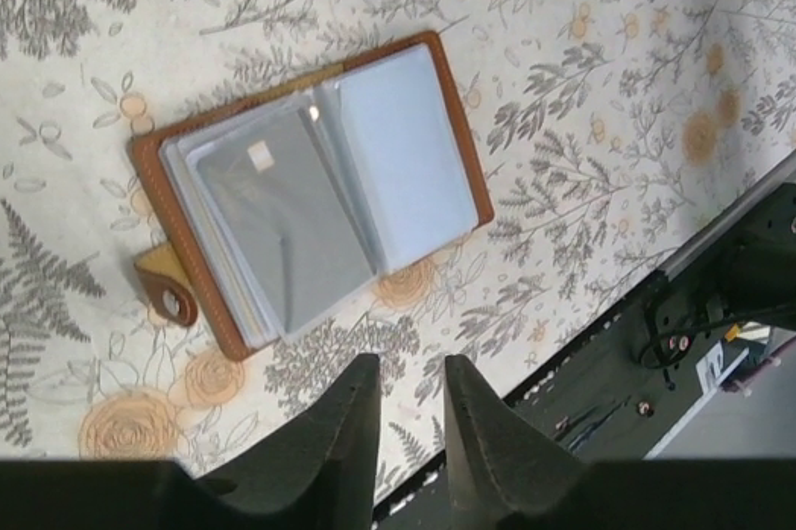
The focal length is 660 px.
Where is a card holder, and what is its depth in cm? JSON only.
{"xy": [379, 178], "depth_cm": 30.8}
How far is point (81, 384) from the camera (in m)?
0.259
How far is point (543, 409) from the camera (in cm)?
41.3
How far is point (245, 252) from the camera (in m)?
0.274
